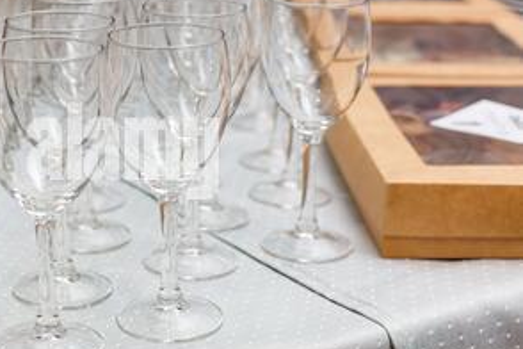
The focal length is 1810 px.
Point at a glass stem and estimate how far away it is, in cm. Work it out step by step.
Pixel: (47, 278)
Edges: (47, 218), (48, 333)
Span in the image = √((48 - 47)² + (333 - 218)²) = 115 px
Actual span ≈ 5.9 cm
Distance from the camera = focal length · actual span / span in the image = 1810 · 5.9 / 115 = 92.9 cm
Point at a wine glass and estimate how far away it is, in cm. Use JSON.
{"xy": [41, 168], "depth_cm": 88.0}
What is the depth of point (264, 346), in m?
0.922
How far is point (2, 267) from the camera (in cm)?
102.3
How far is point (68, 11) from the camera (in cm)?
97.7
